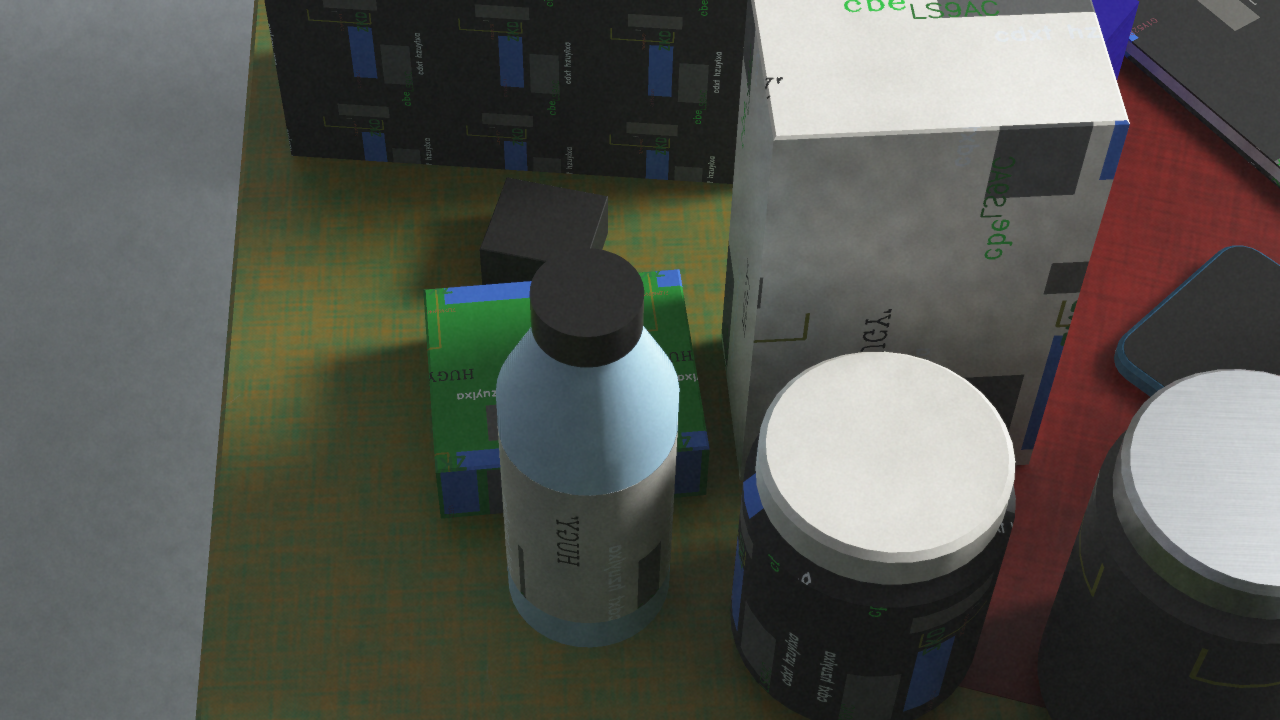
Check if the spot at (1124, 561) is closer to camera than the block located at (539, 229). yes
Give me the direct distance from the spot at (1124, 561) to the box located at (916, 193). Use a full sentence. The segment joining the spot at (1124, 561) and the box located at (916, 193) has a length of 4.5 inches.
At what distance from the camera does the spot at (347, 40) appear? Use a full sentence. From where the picture was taken, the spot at (347, 40) is about 27.6 inches away.
